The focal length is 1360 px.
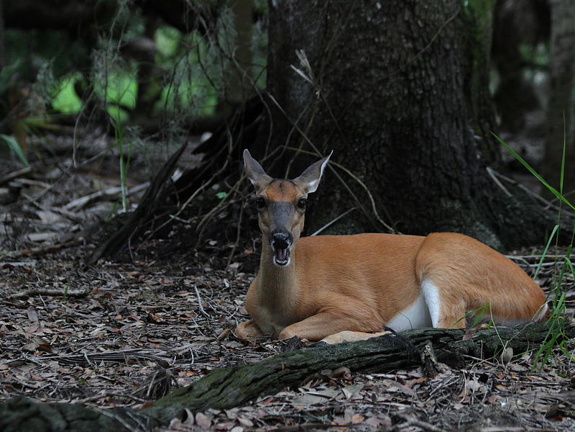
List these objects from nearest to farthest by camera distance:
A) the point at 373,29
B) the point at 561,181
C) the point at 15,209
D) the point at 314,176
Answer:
the point at 561,181 → the point at 314,176 → the point at 373,29 → the point at 15,209

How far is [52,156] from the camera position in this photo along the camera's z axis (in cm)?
1968

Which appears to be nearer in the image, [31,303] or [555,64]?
[31,303]

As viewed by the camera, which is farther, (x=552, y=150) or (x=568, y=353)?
(x=552, y=150)

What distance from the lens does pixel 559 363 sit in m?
7.34

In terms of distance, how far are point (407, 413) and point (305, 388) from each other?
0.77 meters

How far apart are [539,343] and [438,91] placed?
167 inches

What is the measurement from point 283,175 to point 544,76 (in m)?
28.5

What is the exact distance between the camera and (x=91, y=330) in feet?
28.5

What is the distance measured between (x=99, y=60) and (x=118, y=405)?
834 centimetres

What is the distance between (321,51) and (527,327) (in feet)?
14.2

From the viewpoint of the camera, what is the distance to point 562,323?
7105 millimetres

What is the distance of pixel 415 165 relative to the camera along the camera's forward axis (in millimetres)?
11628

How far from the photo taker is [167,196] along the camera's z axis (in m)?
13.0

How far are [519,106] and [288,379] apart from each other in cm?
2640

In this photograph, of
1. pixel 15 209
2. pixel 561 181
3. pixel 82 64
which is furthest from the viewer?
pixel 82 64

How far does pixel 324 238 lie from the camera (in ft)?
32.5

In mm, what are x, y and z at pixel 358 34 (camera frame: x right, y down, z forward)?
(590, -1512, 11369)

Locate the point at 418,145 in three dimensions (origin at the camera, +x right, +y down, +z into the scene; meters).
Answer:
(1.11, -0.60, 11.55)

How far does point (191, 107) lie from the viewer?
13888 mm

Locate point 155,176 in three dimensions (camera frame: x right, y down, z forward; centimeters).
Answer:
(-121, -36, 1247)

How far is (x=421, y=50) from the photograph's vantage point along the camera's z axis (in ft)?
37.3

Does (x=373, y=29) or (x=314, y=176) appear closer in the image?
(x=314, y=176)
